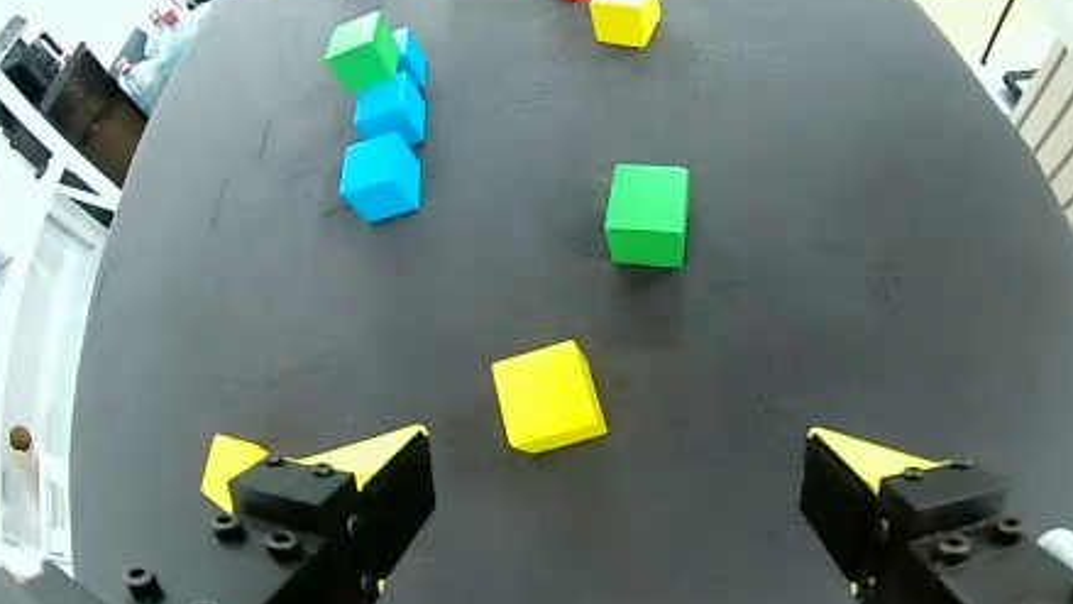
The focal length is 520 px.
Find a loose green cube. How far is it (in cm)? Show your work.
Position in the image: (646, 213)
Opposite edges: (646, 165), (646, 265)
Span in the image = 265 − 165 = 100 px
Physical span ≈ 4.0 cm
Distance from the camera = focal length × physical span / span in the image = 520 × 4.0 / 100 = 20.8 cm
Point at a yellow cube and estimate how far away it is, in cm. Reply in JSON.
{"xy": [548, 397], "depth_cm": 16.5}
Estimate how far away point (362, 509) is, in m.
0.07
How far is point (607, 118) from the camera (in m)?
0.26
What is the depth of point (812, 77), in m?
0.26
